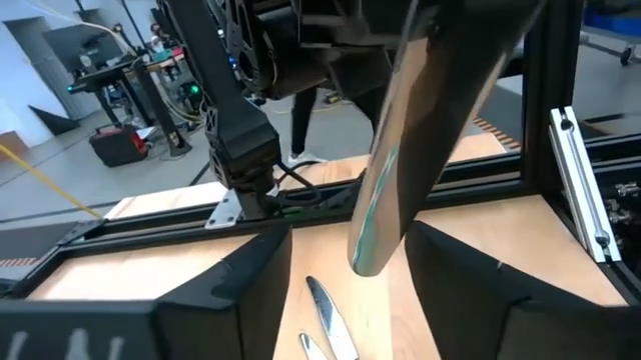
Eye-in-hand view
Is the knife blade at (333,321) inside 9.9 centimeters of the manipulator's finger tips? (yes/no)
=> No.
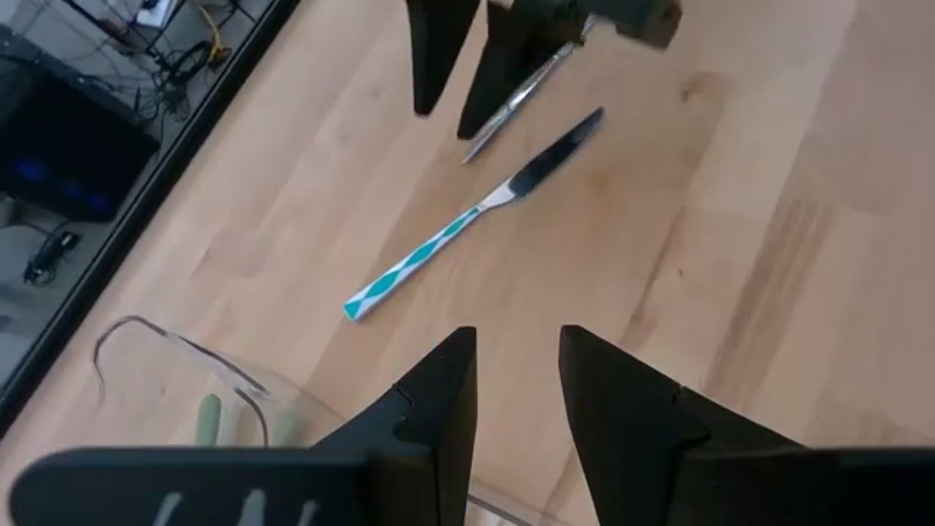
Is the light-blue patterned handle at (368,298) inside 10 centimeters of the manipulator's finger tips? (yes/no)
=> No.
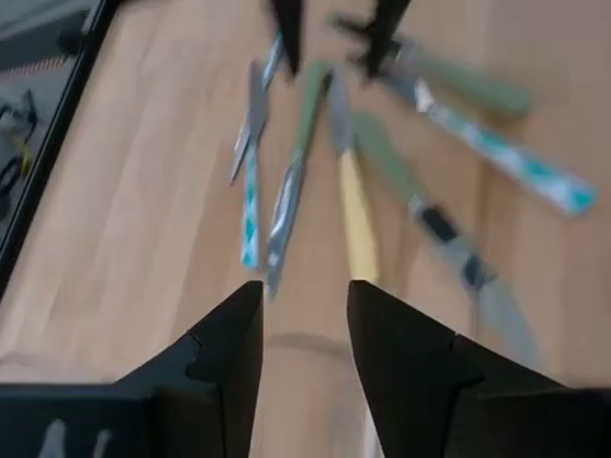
Is the blue-patterned handle at (561,188) inside 40 centimeters of the manipulator's finger tips? (yes/no)
=> Yes.
